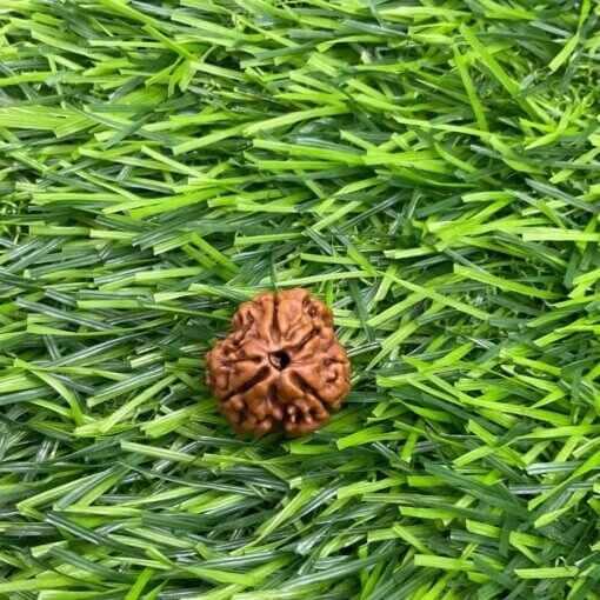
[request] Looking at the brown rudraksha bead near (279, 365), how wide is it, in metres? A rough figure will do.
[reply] Best guess: 0.02 metres.
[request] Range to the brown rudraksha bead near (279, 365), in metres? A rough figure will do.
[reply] I'd estimate 0.17 metres.
